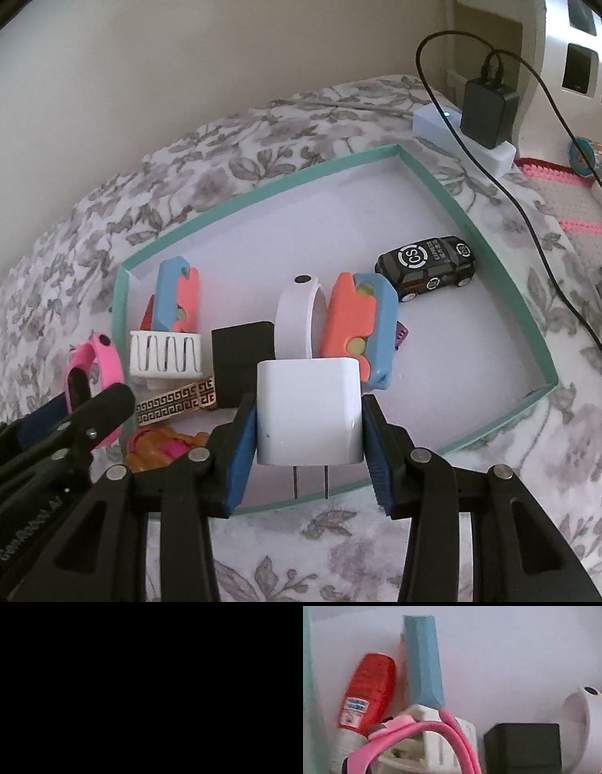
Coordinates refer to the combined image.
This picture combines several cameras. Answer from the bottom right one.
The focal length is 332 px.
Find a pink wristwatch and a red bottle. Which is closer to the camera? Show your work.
Pink wristwatch: pixel (466, 772), depth: about 11.7 cm
Red bottle: pixel (369, 690), depth: about 18.9 cm
Comparison: 11.7 < 18.9
Closer to the camera: pink wristwatch
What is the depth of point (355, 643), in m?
0.223
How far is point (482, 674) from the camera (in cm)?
22.4
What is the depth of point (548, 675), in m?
0.231
